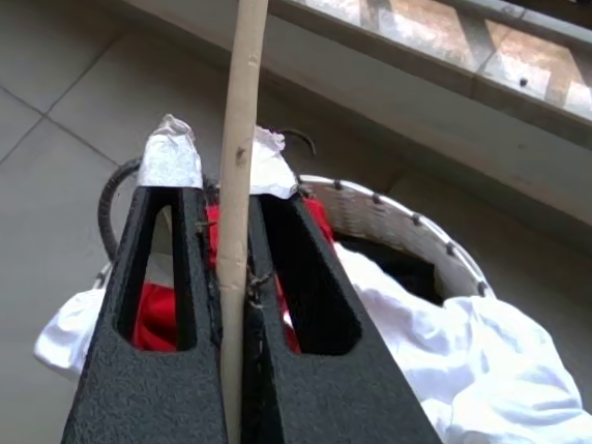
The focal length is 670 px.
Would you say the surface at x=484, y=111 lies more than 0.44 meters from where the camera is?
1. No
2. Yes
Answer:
2. Yes
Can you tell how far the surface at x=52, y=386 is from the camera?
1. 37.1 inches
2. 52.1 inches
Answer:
1. 37.1 inches
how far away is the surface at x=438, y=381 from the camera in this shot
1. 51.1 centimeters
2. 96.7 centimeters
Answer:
1. 51.1 centimeters
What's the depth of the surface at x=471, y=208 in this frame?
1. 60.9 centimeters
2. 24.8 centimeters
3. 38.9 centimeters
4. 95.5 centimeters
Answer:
4. 95.5 centimeters
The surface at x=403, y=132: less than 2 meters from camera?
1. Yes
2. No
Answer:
1. Yes
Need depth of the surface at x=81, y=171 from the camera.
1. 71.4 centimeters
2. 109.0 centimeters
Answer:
2. 109.0 centimeters
